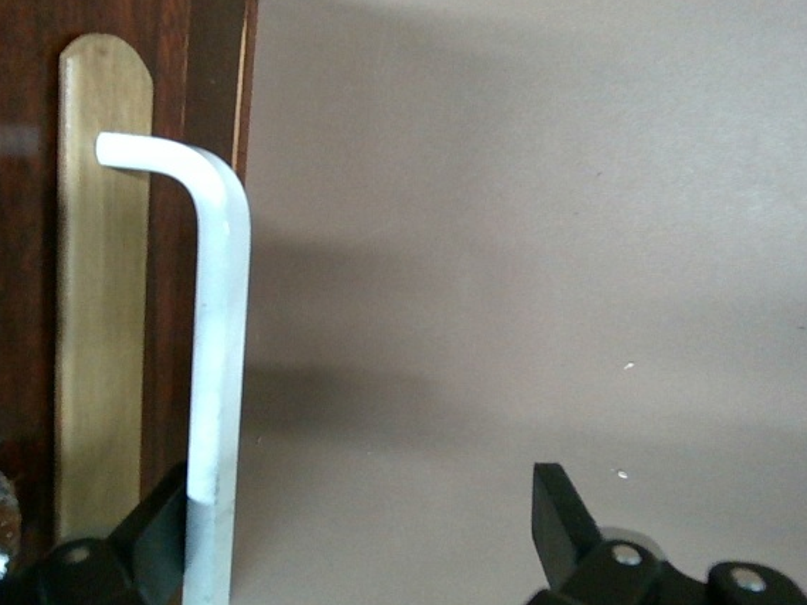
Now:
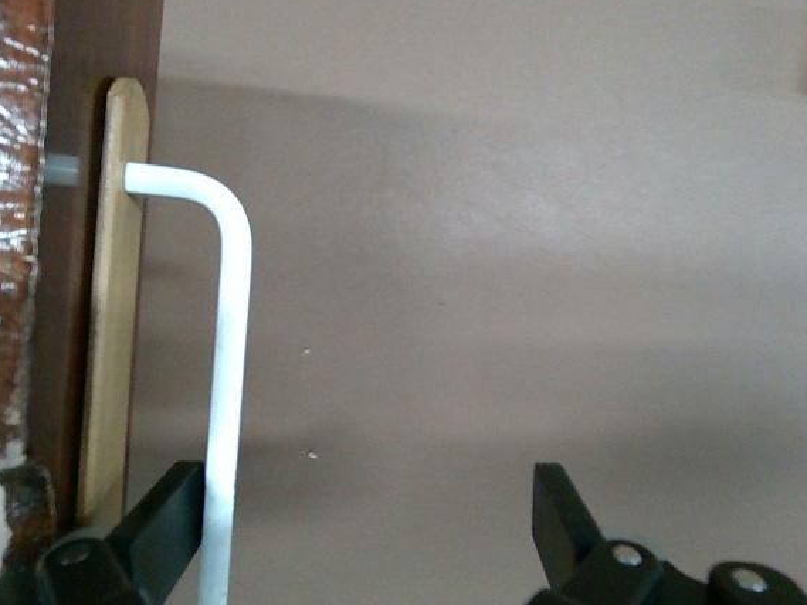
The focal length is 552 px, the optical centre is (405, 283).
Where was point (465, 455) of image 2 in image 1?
[806, 506]
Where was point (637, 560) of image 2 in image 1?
on the gripper
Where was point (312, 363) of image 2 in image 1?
[635, 379]
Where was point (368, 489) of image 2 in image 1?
[679, 521]
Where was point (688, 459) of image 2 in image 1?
out of view
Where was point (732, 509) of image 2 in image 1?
out of view
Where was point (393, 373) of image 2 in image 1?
[728, 401]
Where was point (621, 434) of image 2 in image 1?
out of view
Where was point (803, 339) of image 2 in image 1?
out of view
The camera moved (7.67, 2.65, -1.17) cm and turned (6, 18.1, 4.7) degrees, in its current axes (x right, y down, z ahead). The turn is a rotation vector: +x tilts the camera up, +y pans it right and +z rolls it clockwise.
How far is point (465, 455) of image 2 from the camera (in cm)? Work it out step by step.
Match in image 1: (806, 506)
Lens distortion: small
Without the rotation = (806, 506) rotated by (-6, -18.1, -4.7) degrees = (610, 511)
Disparity in x = 610 - 465 = 145 px
Pixels from centre = 610 - 405 = 205 px
Depth = (focal length × move right - pixels from centre × move ahead) / disparity = (552 × 7.67 - 205 × (-1.17)) / 145 = (4233.84 - (-239.85)) / 145 = 4473.69 / 145 = 30.9 cm
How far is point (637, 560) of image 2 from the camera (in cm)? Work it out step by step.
Match in image 1: it moves with the camera, so can't triangulate
Depth ≈ 10.2 cm
